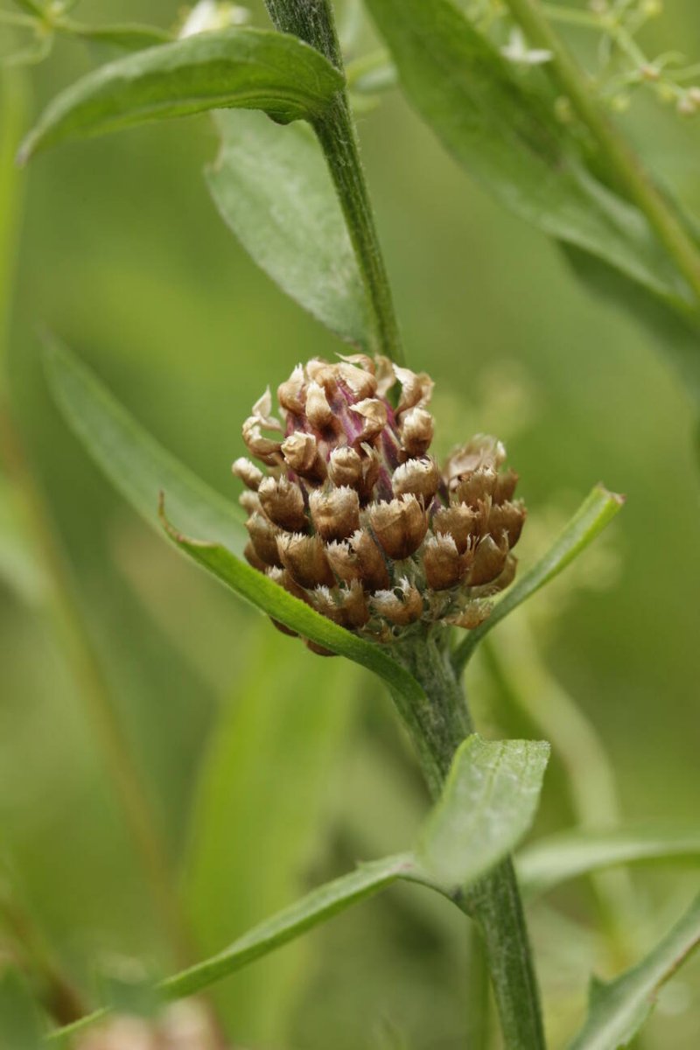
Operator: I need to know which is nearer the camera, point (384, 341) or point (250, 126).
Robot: point (384, 341)
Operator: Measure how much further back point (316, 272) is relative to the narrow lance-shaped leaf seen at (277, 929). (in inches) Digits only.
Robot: 0.8
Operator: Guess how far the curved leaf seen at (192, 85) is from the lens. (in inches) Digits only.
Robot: 4.5
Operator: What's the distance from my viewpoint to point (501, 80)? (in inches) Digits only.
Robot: 6.3
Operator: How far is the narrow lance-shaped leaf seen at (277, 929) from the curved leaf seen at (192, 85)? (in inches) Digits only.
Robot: 2.1
